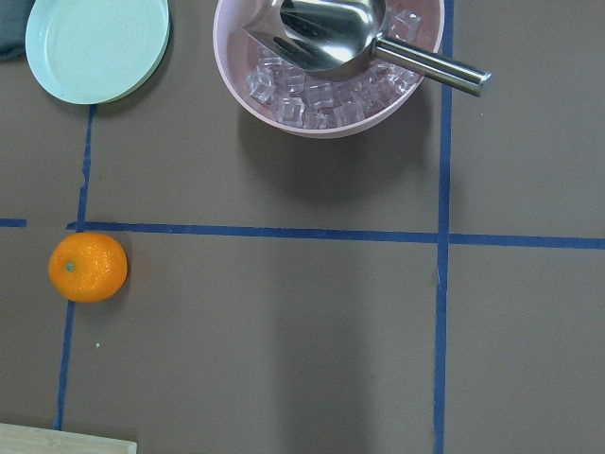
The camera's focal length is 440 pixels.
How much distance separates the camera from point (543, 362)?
405 mm
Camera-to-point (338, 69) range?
378 mm
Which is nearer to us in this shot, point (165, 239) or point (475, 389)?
Point (475, 389)
